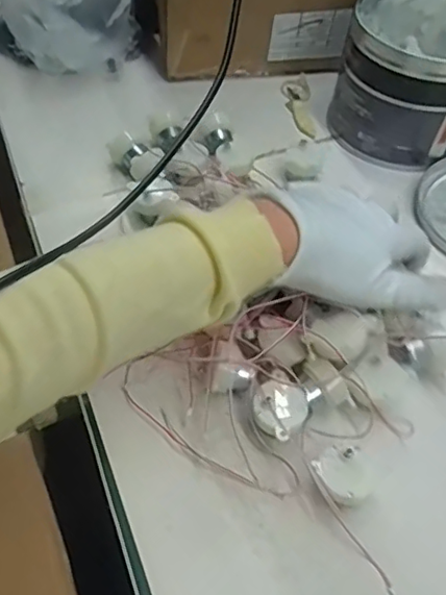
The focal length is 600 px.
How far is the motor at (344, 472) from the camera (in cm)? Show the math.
Edges: (310, 472), (372, 472)
True size ≈ 3.5 cm
Size in pixels = 372 − 310 = 62 px
Depth = focal length × true size / size in pixels = 600 × 3.5 / 62 = 33.9 cm
